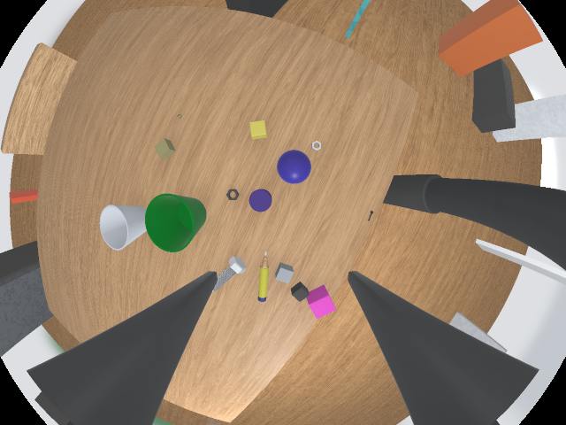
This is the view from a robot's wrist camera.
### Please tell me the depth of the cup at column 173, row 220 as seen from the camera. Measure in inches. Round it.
Roughly 13 inches from the viewpoint.

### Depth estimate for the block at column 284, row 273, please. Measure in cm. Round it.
Estimated at 35 centimetres.

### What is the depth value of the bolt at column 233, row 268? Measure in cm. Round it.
34 centimetres.

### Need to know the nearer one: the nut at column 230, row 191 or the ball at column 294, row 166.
That's the ball.

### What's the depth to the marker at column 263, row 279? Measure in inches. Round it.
14 inches from the camera.

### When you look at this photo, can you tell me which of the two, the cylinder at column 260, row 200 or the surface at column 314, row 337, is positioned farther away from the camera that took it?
The surface at column 314, row 337 sits farther back.

